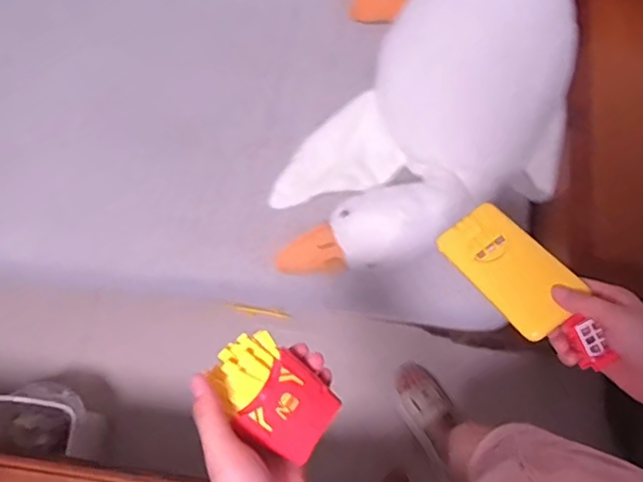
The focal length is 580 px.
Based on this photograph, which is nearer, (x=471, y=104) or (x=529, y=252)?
(x=529, y=252)

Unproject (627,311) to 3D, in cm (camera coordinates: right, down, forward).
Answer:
(24.6, 5.7, 45.5)

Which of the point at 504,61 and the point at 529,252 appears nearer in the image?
the point at 529,252

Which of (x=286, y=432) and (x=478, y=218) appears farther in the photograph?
(x=478, y=218)

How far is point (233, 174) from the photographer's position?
1084 millimetres

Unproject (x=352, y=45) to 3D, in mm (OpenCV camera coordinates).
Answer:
(64, -385, 1140)

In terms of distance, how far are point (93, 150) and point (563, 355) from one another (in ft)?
2.846

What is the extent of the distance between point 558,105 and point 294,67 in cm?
49.0

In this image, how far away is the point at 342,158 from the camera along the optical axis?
3.400 ft

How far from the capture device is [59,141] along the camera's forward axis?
3.394 ft

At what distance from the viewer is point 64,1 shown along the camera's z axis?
3.593 ft

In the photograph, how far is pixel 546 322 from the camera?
0.494m

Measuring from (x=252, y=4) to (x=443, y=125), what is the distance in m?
0.463

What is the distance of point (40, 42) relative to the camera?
1.037 m

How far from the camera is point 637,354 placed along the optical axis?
1.439 ft

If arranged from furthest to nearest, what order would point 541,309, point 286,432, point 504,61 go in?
point 504,61 → point 541,309 → point 286,432

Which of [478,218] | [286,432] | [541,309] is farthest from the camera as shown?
[478,218]

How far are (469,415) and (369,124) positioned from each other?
82.2 cm

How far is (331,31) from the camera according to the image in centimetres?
113.9

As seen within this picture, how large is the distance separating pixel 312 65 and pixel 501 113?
1.301 feet

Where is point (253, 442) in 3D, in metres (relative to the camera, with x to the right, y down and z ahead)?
(-0.047, 0.141, 0.402)

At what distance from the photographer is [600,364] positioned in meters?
0.495

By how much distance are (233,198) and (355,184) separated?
0.762ft
